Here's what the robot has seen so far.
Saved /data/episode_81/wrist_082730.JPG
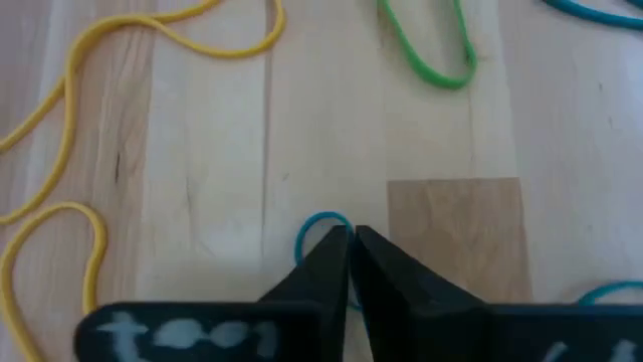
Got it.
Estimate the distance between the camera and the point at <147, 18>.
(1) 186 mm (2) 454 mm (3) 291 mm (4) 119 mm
4
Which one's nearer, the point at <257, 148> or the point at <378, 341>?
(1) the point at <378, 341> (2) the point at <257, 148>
1
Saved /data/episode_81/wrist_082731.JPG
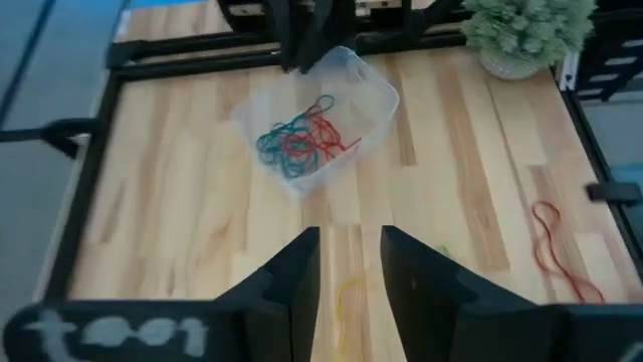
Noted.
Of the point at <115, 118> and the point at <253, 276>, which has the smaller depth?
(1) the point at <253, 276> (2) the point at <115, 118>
1
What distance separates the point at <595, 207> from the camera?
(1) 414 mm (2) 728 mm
1
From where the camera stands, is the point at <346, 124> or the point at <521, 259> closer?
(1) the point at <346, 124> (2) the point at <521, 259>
2
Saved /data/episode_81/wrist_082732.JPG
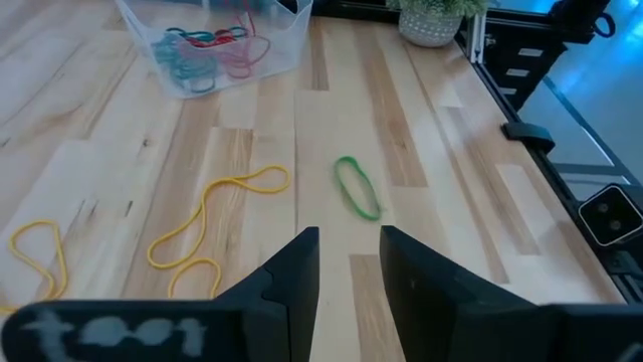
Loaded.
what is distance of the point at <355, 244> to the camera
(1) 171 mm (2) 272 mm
2
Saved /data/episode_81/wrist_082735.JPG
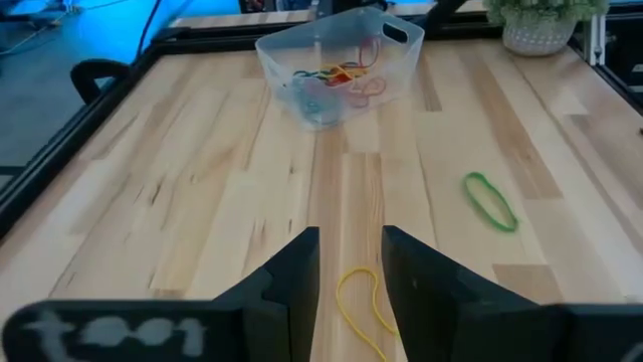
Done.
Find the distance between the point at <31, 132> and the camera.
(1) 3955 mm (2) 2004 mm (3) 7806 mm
2
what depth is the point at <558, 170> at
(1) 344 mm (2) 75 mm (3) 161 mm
1
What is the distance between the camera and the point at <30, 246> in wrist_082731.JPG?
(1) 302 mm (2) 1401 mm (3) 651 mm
2
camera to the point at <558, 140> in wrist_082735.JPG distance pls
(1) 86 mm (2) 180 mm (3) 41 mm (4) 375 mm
4
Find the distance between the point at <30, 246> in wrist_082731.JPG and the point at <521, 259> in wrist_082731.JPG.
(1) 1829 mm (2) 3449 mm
1
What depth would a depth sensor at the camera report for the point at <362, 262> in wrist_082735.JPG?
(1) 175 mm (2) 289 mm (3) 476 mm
2
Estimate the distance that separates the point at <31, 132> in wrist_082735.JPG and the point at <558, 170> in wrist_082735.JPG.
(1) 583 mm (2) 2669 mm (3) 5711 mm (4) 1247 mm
2
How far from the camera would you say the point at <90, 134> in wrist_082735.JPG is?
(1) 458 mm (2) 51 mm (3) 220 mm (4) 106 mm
1
